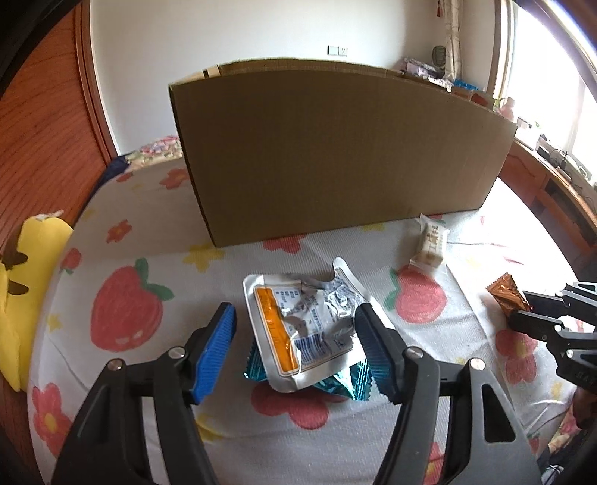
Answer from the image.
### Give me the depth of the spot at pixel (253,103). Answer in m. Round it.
about 0.09 m

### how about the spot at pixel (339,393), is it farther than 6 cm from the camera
yes

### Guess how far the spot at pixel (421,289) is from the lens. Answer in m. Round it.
about 0.15 m

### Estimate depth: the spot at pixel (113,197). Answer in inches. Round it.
about 9 in

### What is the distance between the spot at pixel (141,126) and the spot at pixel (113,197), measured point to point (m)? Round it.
about 1.80 m

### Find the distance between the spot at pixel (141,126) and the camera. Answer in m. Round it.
about 1.37 m

